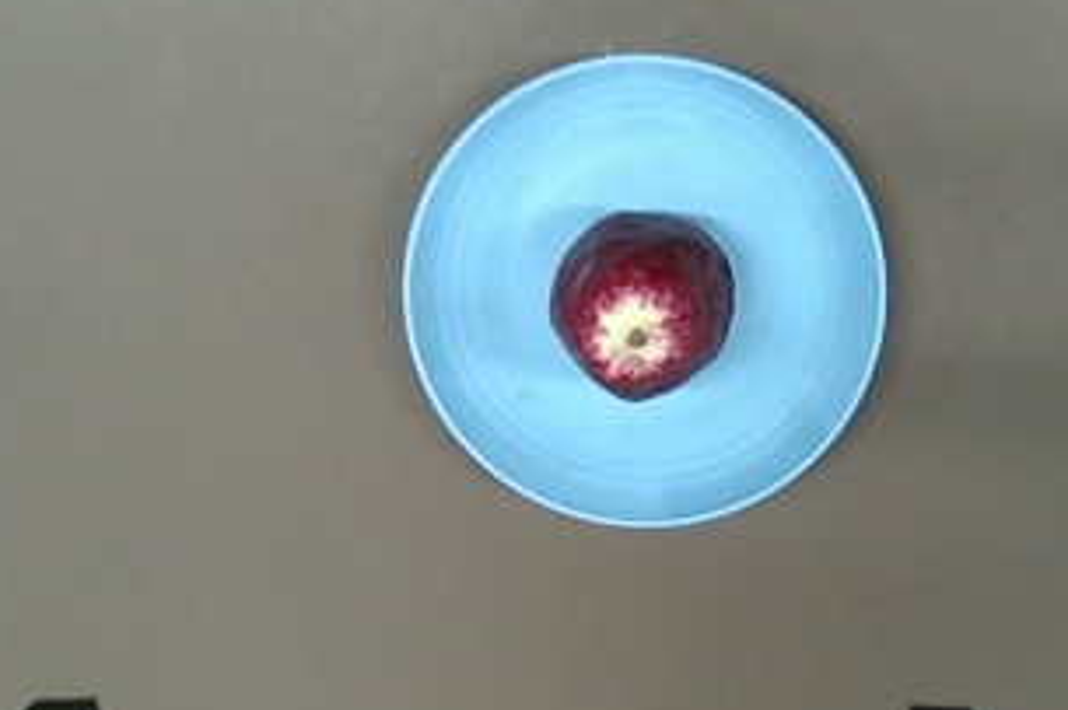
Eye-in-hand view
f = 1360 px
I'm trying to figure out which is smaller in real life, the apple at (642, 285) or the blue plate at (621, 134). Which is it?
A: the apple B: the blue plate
A
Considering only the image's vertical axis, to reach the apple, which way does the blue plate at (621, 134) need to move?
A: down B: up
A
